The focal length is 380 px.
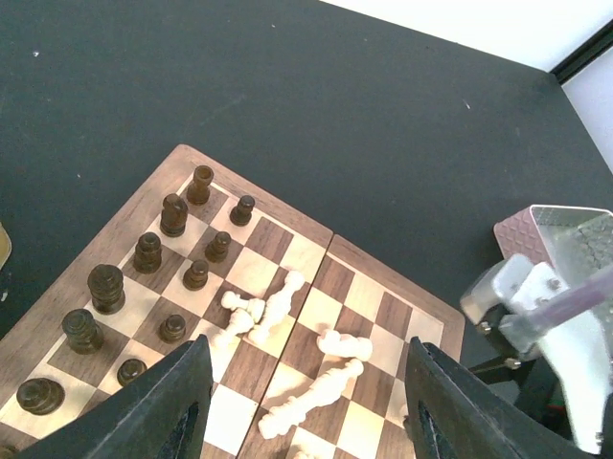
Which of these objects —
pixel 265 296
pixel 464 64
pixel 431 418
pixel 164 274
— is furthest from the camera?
pixel 464 64

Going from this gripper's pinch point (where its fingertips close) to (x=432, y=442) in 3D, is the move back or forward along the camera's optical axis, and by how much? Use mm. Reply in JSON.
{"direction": "back", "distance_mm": 17}

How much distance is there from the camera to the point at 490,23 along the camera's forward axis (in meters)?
0.635

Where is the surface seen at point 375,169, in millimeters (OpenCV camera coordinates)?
(74, -67, 406)

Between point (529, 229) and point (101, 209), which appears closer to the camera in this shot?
point (101, 209)

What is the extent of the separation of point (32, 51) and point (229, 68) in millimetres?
167

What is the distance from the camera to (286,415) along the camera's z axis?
225 millimetres

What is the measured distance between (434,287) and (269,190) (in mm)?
185

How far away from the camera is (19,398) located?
0.161 metres

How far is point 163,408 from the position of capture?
6.6 cm

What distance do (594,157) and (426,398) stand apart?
761mm

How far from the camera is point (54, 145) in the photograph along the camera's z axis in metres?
0.277

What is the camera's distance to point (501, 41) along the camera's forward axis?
673 mm

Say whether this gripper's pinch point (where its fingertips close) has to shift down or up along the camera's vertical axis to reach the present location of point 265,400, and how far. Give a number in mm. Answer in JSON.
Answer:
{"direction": "down", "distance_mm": 73}

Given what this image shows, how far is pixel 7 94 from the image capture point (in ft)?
0.919

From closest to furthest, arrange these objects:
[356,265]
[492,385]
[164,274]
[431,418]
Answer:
[431,418]
[164,274]
[356,265]
[492,385]

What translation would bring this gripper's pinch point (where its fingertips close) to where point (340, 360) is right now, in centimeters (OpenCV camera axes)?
(2.3, 5.9, 17.3)

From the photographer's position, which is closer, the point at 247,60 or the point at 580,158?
the point at 247,60

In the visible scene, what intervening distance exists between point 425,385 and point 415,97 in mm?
487

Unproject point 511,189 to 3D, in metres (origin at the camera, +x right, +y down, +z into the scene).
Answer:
(0.273, -0.057, 0.498)

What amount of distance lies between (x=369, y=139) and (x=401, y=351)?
0.238 metres

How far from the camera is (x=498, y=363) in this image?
226 millimetres

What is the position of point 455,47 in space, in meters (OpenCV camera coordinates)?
(0.245, -0.307, 0.617)

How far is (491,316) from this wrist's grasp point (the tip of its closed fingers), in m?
0.111

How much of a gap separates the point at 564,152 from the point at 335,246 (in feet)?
1.704

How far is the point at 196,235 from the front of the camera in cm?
26.6
